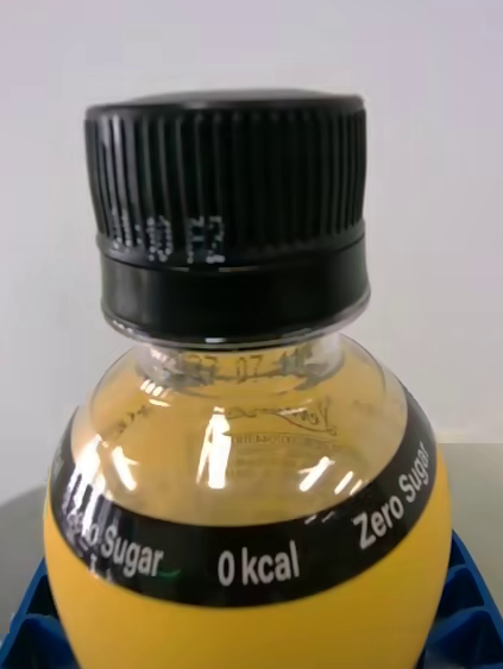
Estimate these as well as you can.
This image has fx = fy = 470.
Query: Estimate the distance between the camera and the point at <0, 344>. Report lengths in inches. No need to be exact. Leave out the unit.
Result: 15
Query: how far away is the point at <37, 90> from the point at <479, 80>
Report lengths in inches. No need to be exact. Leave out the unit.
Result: 11
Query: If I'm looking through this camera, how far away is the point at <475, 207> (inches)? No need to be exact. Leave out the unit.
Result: 12
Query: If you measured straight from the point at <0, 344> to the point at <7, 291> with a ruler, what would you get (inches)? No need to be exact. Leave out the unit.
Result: 2
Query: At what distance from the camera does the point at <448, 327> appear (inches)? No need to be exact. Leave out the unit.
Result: 13
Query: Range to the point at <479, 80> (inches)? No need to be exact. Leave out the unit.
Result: 11
